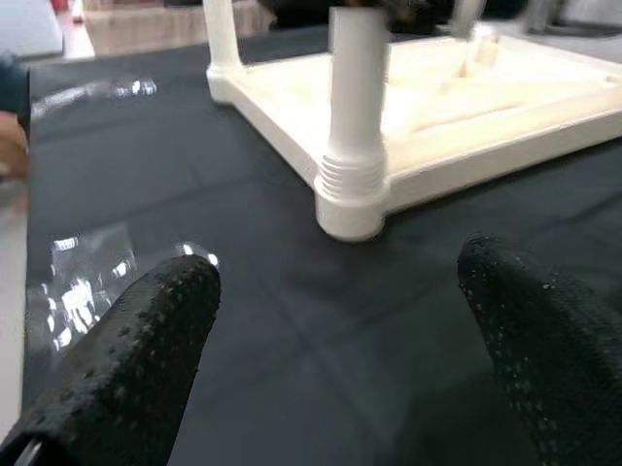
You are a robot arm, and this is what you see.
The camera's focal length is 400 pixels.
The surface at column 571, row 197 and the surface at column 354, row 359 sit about 0.24 metres from each other.
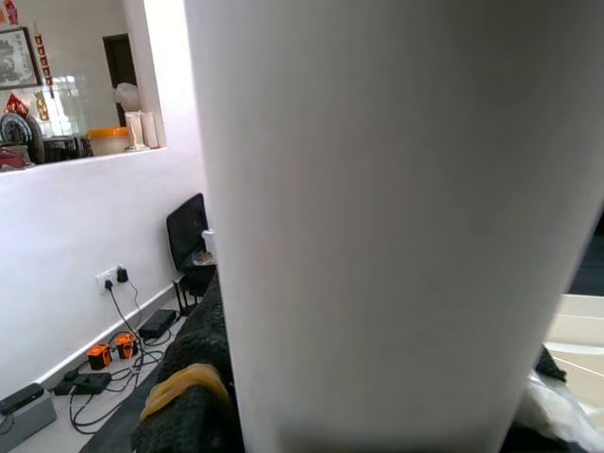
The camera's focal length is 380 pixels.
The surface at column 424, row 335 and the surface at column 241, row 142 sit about 0.03 metres from each other.
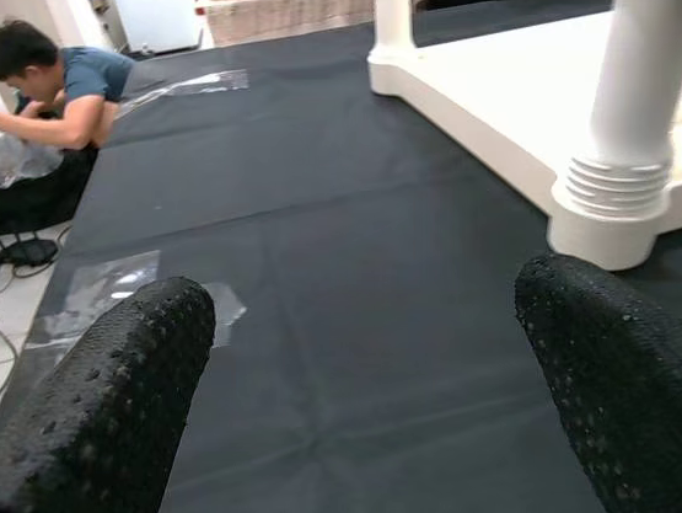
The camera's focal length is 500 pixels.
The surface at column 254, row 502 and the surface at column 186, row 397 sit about 0.12 metres from each other.
